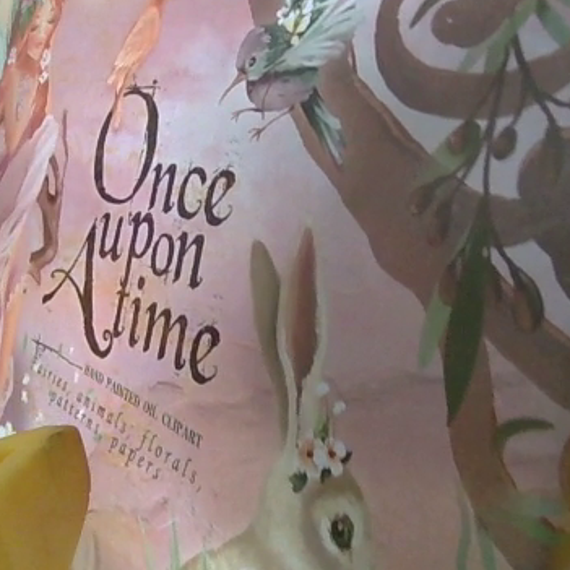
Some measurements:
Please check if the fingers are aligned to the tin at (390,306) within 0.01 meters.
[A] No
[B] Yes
A
